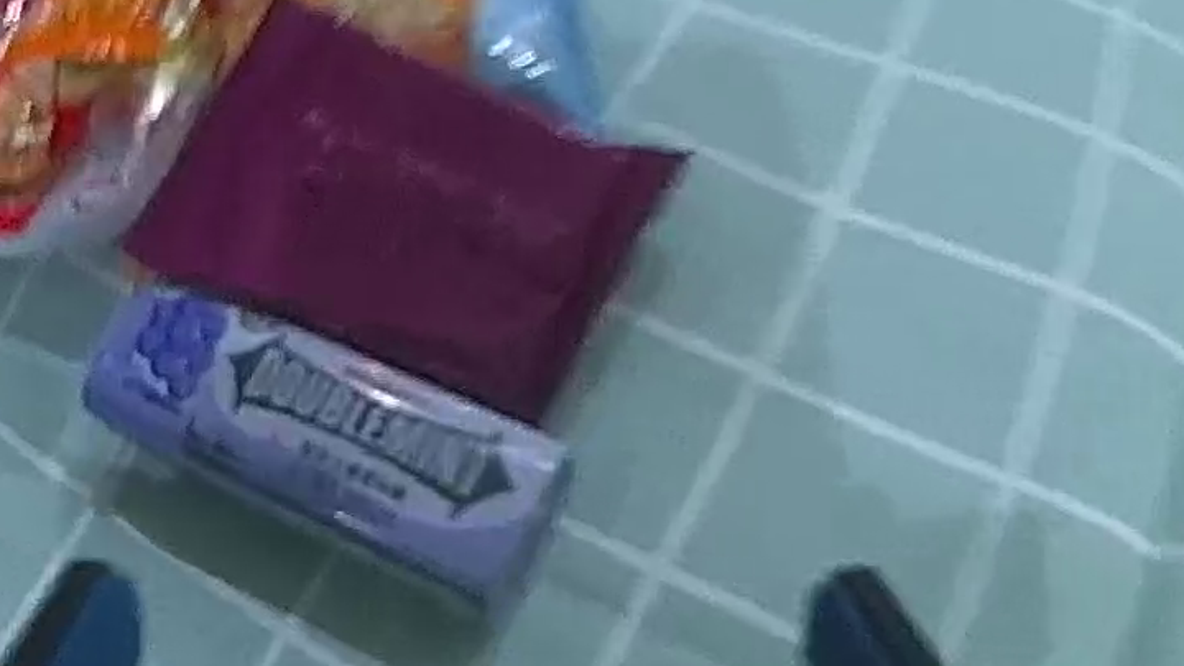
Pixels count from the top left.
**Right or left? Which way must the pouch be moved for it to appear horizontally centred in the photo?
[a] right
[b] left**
[a]

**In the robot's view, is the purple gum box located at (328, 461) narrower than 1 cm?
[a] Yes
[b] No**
[b]

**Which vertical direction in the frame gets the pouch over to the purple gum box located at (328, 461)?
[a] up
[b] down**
[b]

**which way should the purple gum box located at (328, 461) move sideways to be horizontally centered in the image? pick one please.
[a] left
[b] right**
[b]

